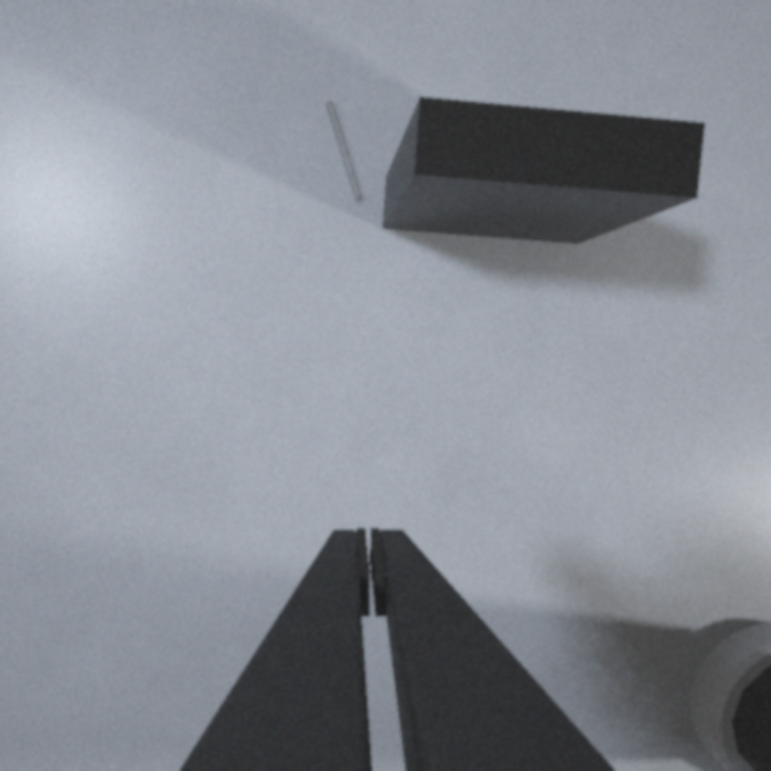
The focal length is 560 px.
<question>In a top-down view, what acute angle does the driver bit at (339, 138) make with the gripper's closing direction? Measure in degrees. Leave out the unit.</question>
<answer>73</answer>
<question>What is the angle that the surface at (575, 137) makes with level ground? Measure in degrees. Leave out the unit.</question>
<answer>0</answer>
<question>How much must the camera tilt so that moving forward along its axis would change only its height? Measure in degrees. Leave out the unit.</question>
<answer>8</answer>
